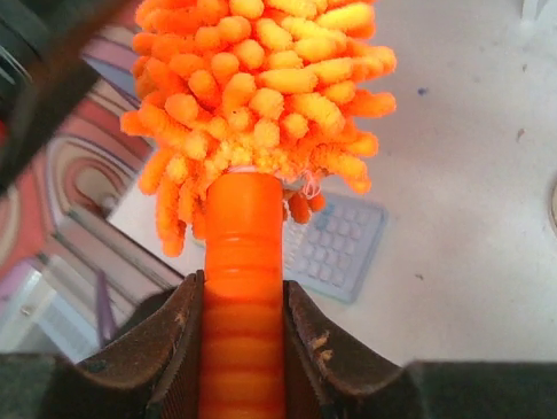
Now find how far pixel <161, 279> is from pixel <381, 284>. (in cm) Roughly 20.7 centimeters.
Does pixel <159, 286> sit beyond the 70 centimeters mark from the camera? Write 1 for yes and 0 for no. 0
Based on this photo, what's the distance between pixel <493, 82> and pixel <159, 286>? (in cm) About 34.1 centimeters, straight-line.
